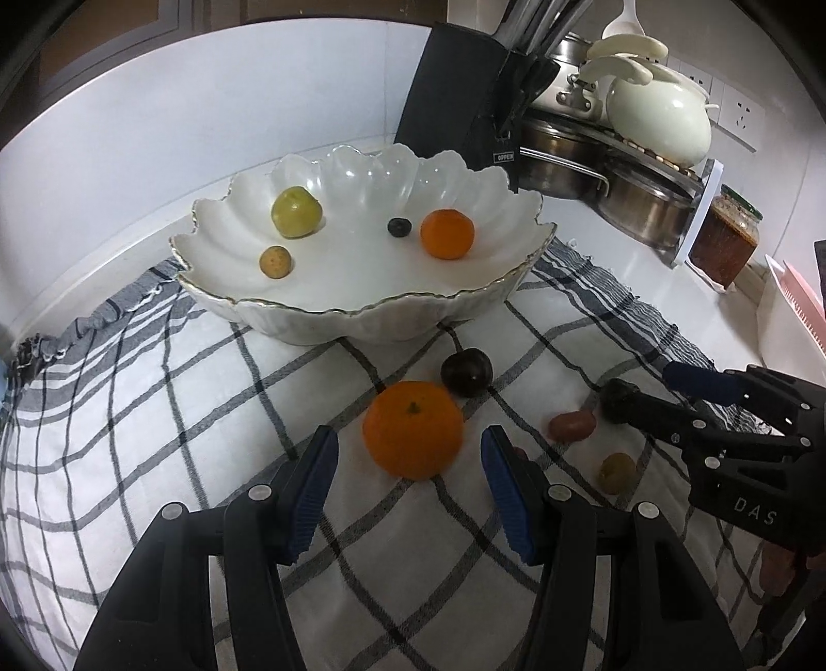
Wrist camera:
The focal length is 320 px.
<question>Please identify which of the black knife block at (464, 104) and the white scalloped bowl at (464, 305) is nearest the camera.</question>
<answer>When the black knife block at (464, 104) and the white scalloped bowl at (464, 305) are compared by distance to the camera, the closer is the white scalloped bowl.</answer>
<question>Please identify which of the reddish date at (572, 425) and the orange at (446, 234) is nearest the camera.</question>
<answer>When the reddish date at (572, 425) and the orange at (446, 234) are compared by distance to the camera, the closer is the reddish date.</answer>
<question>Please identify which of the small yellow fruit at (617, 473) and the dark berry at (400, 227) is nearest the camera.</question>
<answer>When the small yellow fruit at (617, 473) and the dark berry at (400, 227) are compared by distance to the camera, the closer is the small yellow fruit.</answer>
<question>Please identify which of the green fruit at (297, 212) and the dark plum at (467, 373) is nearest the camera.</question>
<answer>When the green fruit at (297, 212) and the dark plum at (467, 373) are compared by distance to the camera, the closer is the dark plum.</answer>
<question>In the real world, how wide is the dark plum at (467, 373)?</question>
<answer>For the dark plum at (467, 373), the width is 3.0 cm.</answer>
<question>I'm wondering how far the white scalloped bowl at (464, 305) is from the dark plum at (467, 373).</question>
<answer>The estimated distance from the white scalloped bowl at (464, 305) to the dark plum at (467, 373) is 3.8 cm.</answer>
